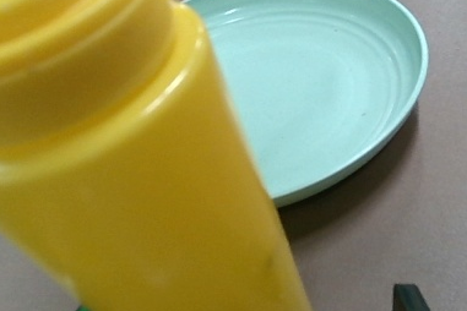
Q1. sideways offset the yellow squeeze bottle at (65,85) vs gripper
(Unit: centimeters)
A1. Left by 1.8 centimeters

